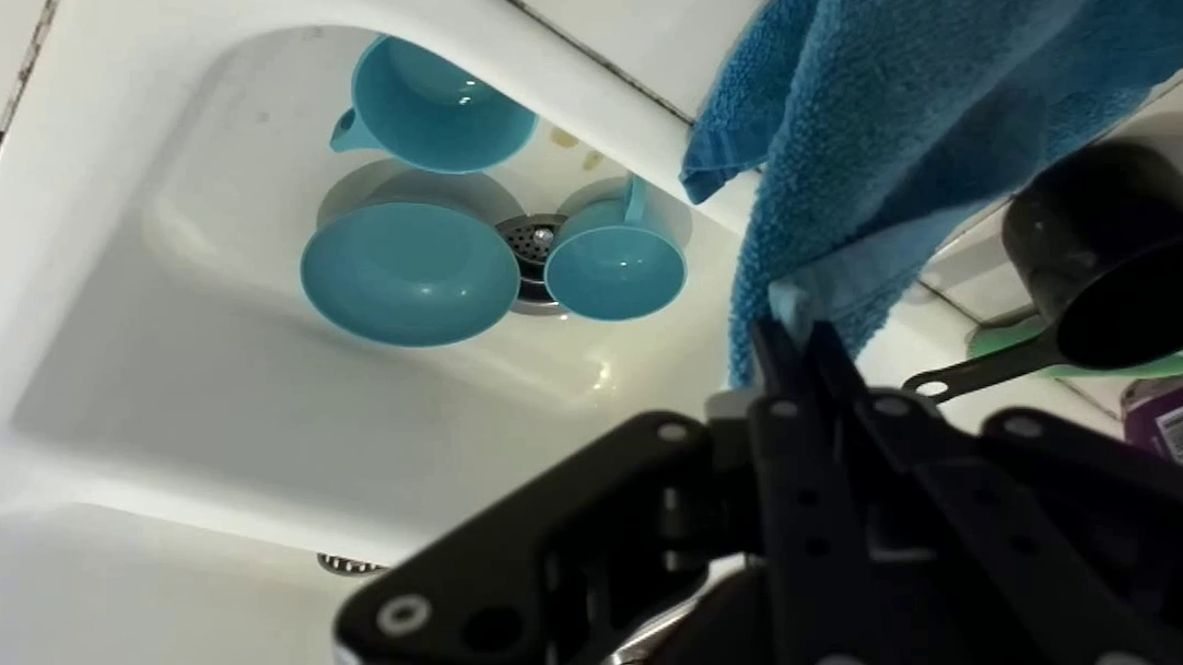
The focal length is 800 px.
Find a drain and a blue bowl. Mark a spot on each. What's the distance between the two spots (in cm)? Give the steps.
Drain: pixel (536, 237), depth ~ 56.0 cm
Blue bowl: pixel (409, 273), depth ~ 56.6 cm
Difference in the image plane ~ 9.4 cm
Depth difference = 56.6 - 56.0 = 0.6 cm
Distance = sqrt(difference in the image plane**2 + depth difference**2) = sqrt(9.4**2 + 0.6**2) = 9.4 cm
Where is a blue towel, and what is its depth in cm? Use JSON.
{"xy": [934, 63], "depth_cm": 17.7}
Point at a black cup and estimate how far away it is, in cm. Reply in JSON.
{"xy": [1135, 282], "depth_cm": 31.7}
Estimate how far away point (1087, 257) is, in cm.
29.7
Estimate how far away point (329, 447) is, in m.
0.57
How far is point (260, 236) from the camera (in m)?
0.54
